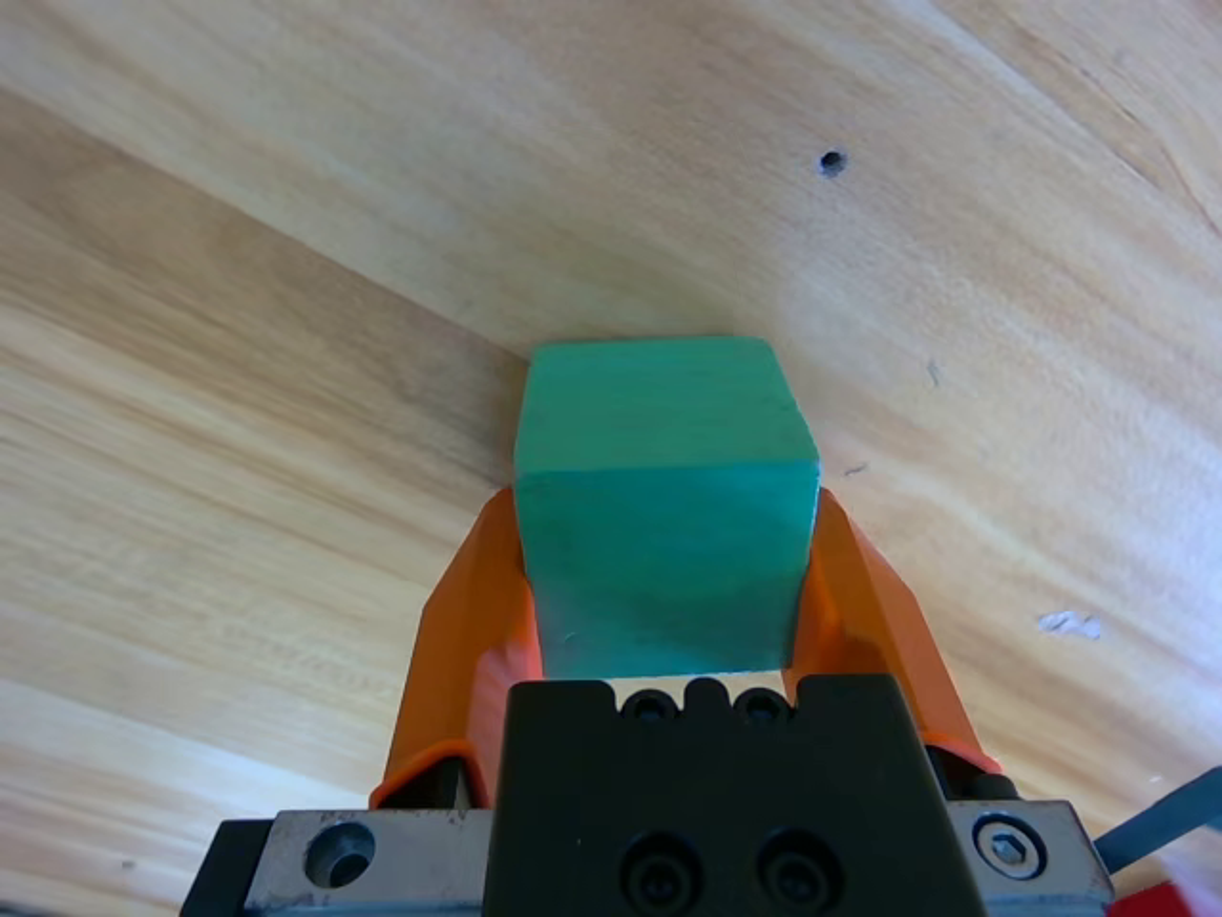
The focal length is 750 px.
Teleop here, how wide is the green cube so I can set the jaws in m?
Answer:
Best guess: 0.041 meters.
